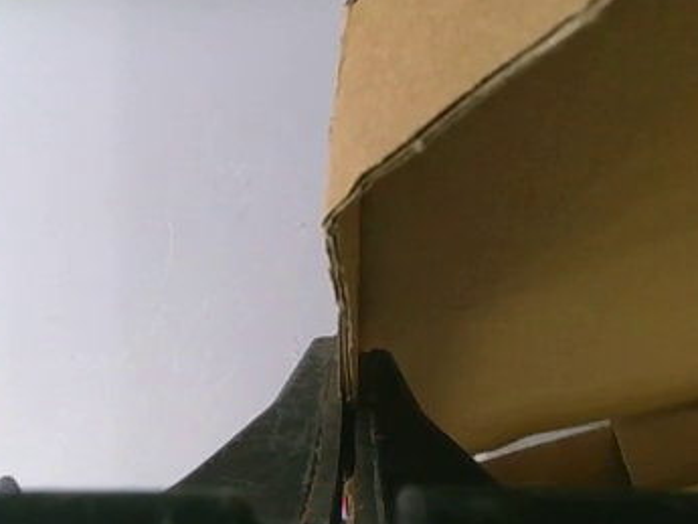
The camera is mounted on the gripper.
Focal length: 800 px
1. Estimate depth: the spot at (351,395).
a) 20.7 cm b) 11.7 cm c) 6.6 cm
b
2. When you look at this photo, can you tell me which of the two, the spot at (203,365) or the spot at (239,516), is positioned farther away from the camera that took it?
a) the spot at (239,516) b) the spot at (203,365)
b
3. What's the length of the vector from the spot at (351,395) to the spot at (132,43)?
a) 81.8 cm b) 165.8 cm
a
